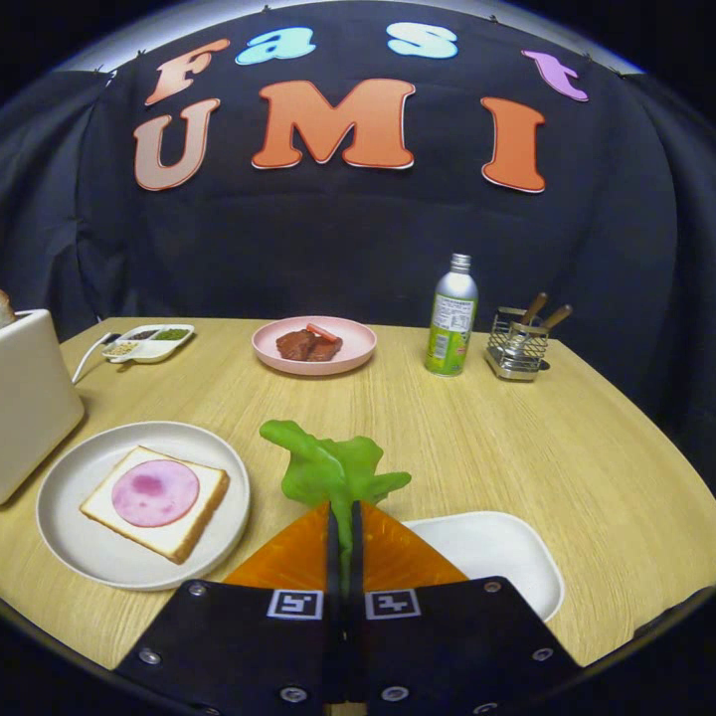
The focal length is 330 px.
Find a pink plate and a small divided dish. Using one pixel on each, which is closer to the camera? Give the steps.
Pink plate: pixel (353, 331), depth ≈ 59.4 cm
Small divided dish: pixel (154, 349), depth ≈ 50.6 cm
Comparison: 50.6 < 59.4
Closer to the camera: small divided dish
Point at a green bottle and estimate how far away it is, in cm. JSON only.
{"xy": [454, 289], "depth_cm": 41.9}
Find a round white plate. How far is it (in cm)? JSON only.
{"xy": [141, 573], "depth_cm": 14.6}
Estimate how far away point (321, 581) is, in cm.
7.9
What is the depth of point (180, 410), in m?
0.369
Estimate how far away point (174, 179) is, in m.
0.645
